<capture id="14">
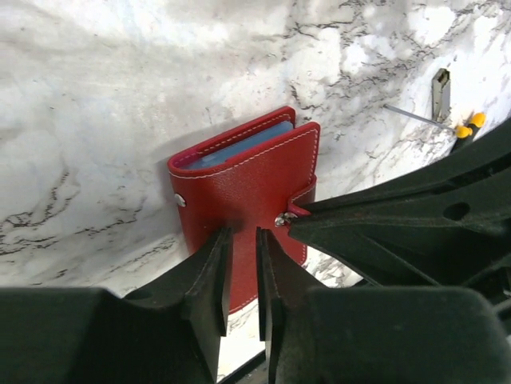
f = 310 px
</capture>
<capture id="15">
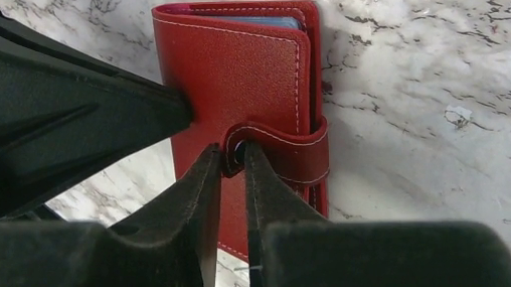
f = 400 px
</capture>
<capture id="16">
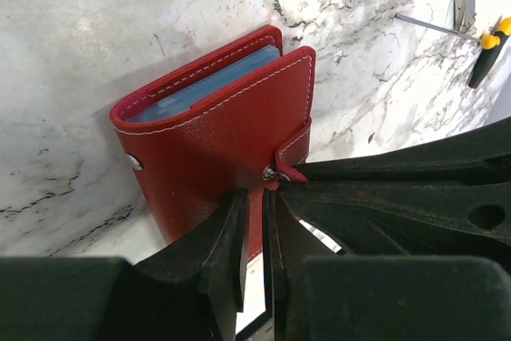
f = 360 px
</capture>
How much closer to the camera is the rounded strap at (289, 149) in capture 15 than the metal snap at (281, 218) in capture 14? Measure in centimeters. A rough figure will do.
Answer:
4 cm
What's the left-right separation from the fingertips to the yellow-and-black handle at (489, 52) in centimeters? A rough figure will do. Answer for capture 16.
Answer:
right: 24 cm
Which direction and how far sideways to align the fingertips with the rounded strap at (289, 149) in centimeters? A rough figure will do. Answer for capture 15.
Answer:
right: 2 cm
